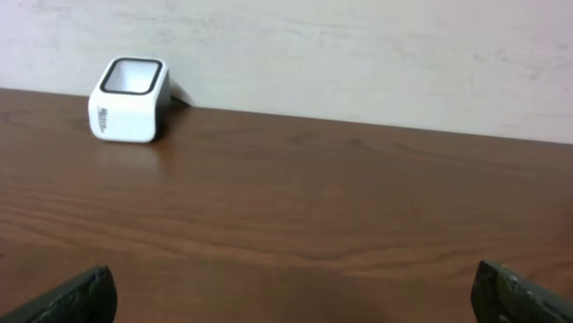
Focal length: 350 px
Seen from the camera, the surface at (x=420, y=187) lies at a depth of 44.5 centimeters.
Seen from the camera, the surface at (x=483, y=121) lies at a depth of 58.7 centimeters.
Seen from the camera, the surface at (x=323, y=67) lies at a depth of 56.3 centimeters.
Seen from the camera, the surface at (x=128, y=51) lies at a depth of 57.0 centimeters.
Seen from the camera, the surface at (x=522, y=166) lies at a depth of 51.7 centimeters.
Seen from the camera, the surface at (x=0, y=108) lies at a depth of 54.5 centimeters.
